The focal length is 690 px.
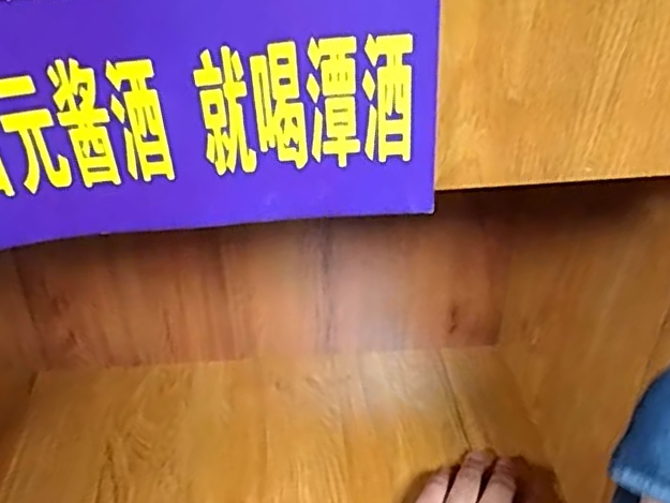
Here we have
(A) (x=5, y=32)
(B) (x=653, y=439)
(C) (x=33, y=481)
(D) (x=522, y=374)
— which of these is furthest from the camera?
(D) (x=522, y=374)

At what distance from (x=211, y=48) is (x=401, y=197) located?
9.7 centimetres

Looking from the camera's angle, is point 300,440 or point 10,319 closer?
point 300,440

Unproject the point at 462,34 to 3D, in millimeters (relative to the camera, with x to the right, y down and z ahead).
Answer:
(47, -81, 269)

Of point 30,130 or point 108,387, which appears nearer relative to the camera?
point 30,130

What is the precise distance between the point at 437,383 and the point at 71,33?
50.7cm

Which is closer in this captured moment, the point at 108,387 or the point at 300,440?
the point at 300,440

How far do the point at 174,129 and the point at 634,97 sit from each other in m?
0.184

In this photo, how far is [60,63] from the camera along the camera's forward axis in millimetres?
253

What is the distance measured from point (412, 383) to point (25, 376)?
1.269 ft

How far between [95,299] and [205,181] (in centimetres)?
40.6

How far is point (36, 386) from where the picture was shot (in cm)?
65.9

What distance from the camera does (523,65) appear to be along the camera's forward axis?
0.914ft

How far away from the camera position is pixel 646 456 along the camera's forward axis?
0.330 m

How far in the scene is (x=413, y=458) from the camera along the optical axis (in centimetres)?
58.7

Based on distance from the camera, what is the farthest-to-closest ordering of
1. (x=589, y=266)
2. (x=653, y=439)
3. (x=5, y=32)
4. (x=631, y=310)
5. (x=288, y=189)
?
1. (x=589, y=266)
2. (x=631, y=310)
3. (x=653, y=439)
4. (x=288, y=189)
5. (x=5, y=32)

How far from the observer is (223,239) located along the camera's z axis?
2.044ft

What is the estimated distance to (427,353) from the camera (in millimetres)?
703

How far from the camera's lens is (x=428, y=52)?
0.874 feet

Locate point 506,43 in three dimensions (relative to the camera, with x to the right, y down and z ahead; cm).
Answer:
(6.5, -7.8, 27.4)

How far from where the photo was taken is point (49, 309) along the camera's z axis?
647 mm

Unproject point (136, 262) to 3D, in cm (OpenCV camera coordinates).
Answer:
(-18.3, 1.1, 62.9)

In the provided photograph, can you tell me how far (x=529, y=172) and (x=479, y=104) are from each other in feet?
0.128
